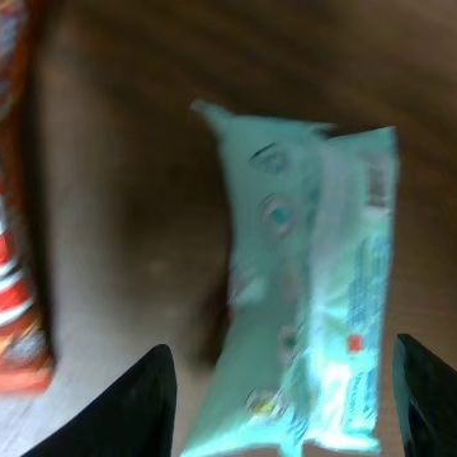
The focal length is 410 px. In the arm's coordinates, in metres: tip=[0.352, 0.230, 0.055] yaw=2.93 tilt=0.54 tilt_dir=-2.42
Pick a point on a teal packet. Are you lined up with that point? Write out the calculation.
Teal packet: at (292, 394)
Going straight down, the gripper lands at: (239, 343)
Error right in the image ~ 0.013 m
Error up in the image ~ -0.014 m
Image right, in the arm's axes = (cos(yaw), sin(yaw)) = (cos(2.93), sin(2.93)) = (-0.978, 0.210)
Image up, in the arm's axes = (-sin(yaw), cos(yaw)) = (-0.210, -0.978)
Move = error right * image right + error up * image up = 0.013 * (-0.978, 0.210) + (-0.014) * (-0.210, -0.978) = (-0.010, 0.016) m
New position = tip + move = (0.352, 0.230) + (-0.010, 0.016) = (0.342, 0.246) m
Distance to move = sqrt((-0.010)**2 + 0.016**2) = 0.019 m
Lined up (within 0.02 m)? 0.019 < 0.02, so yes
